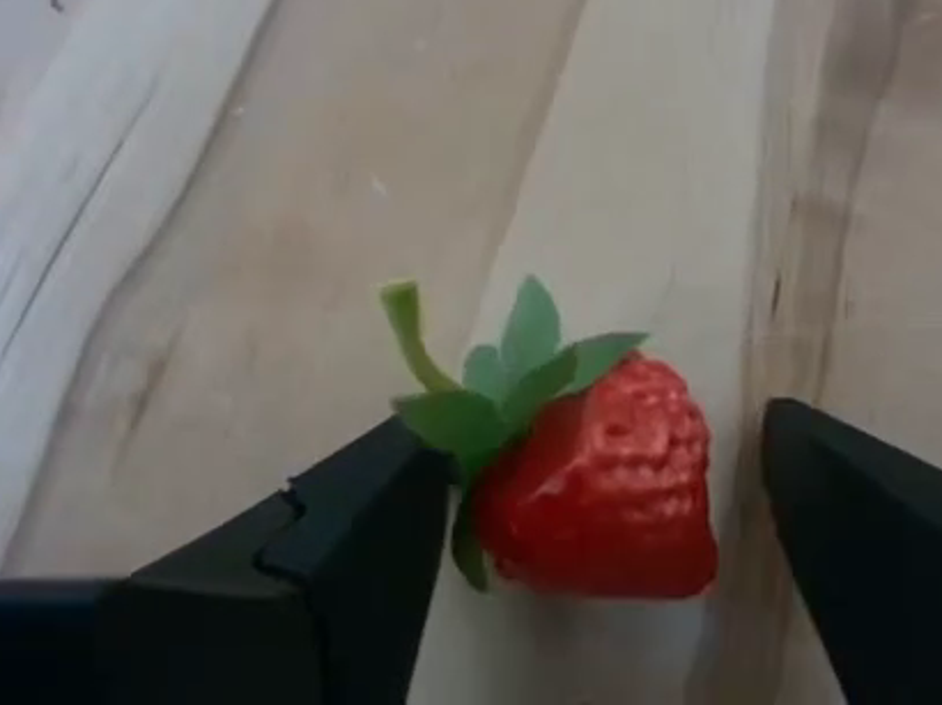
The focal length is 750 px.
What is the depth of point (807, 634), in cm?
10.4
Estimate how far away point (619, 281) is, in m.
0.120
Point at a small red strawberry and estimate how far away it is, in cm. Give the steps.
Pixel: (568, 428)
Edges: (432, 447), (708, 430)
Apparent span = √((708 - 432)² + (447 - 430)²) = 277 px
Actual span ≈ 3.4 cm
Depth = focal length × actual span / apparent span = 750 × 3.4 / 277 = 9.2 cm
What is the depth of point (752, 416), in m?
0.113
